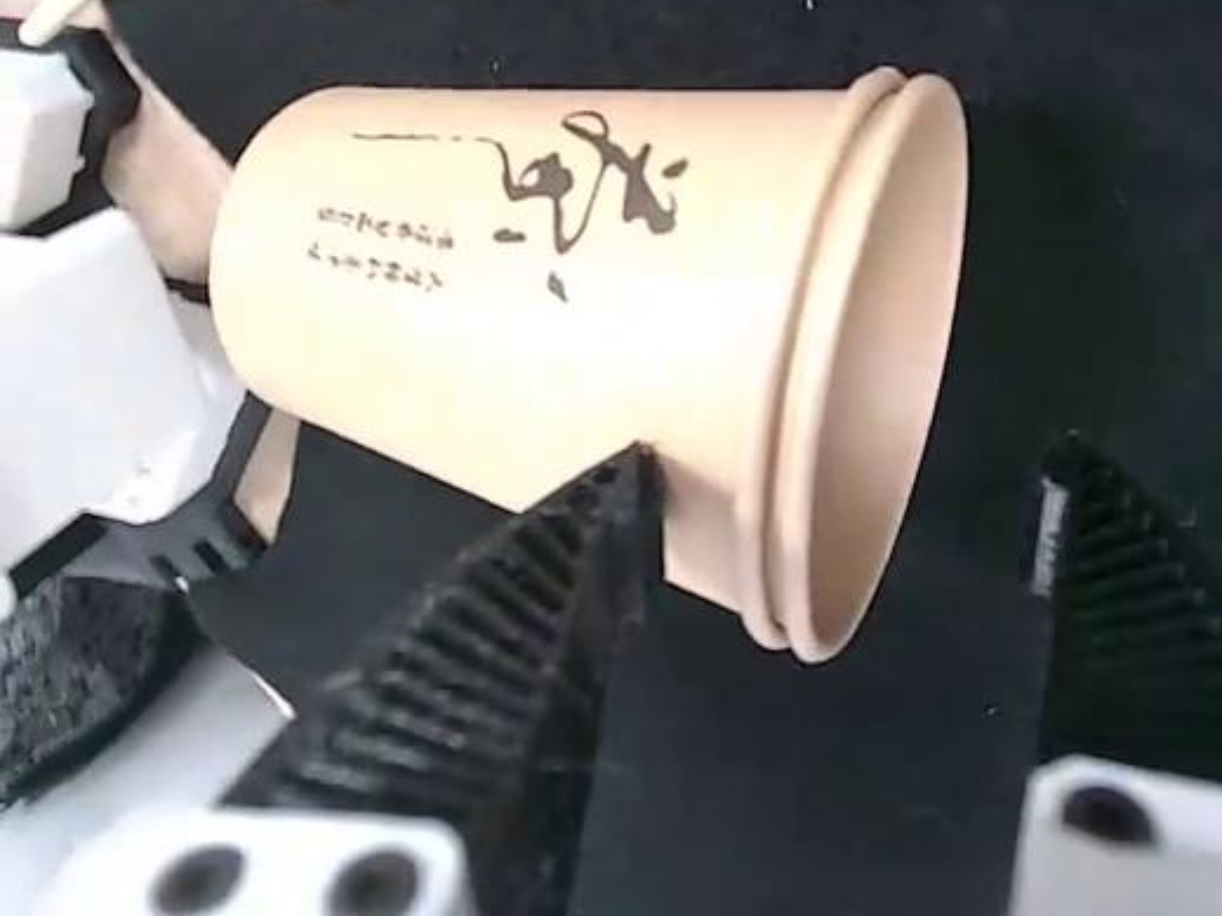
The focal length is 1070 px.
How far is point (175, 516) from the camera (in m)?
0.230
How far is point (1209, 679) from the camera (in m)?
0.090
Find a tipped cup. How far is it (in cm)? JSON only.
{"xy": [592, 307], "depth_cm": 13.7}
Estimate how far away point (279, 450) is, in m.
0.246
